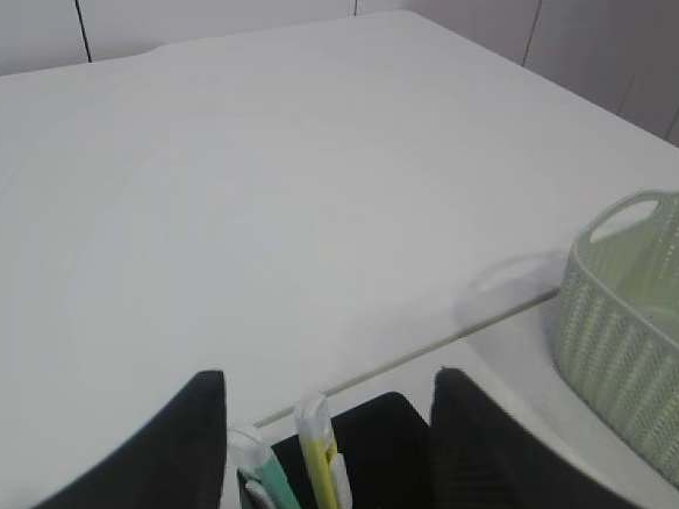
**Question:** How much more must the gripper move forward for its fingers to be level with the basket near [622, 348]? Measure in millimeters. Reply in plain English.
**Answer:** In the pointing direction, the distance still to close between the jaws and the basket near [622, 348] is 164 mm.

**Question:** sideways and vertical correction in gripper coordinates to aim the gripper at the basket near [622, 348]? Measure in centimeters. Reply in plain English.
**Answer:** In the gripper's own frame, pointing the fingers straight at the basket near [622, 348] calls for a shift of 15.5 cm to the right and 7.8 cm down.

